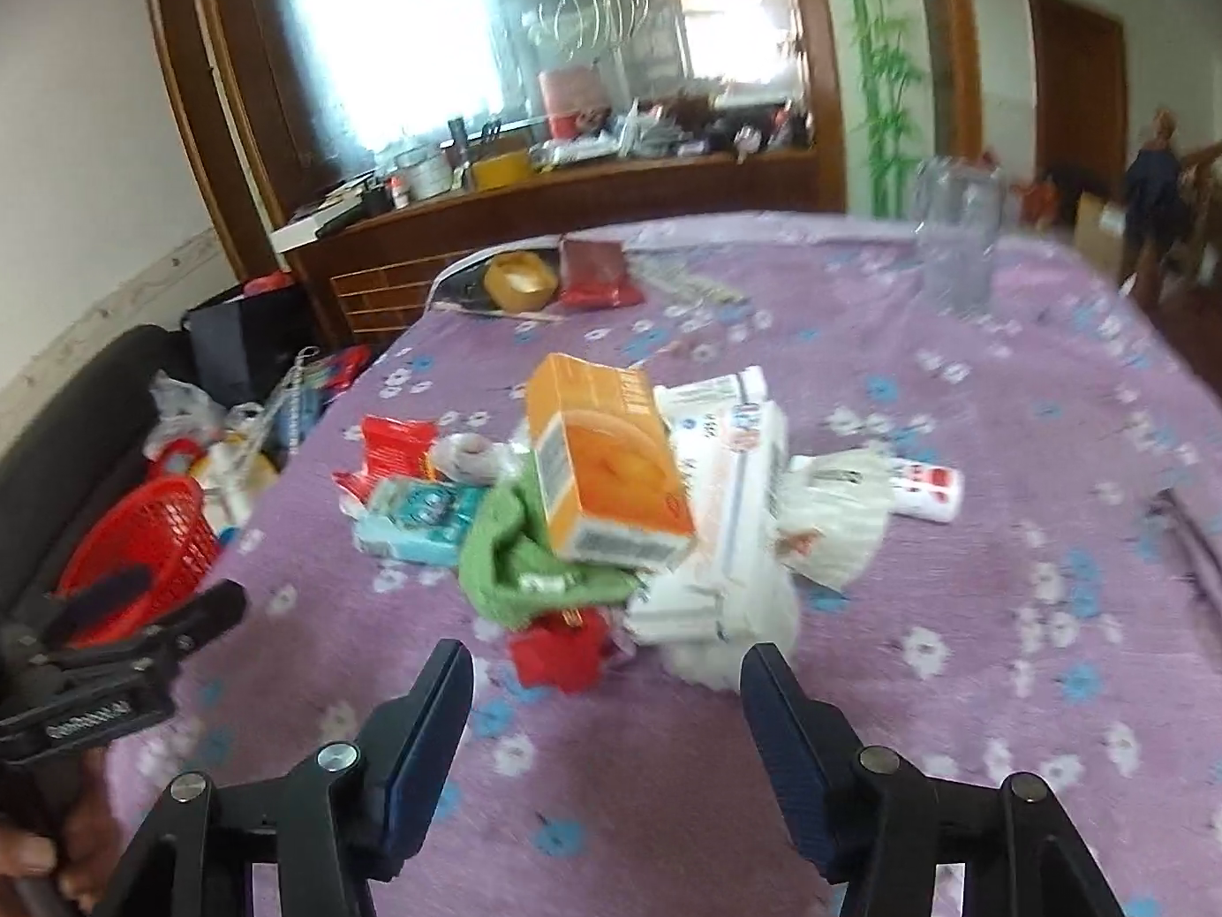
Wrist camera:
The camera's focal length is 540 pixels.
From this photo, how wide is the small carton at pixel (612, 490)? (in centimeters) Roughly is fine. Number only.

5

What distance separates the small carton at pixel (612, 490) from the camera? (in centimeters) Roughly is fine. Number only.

19

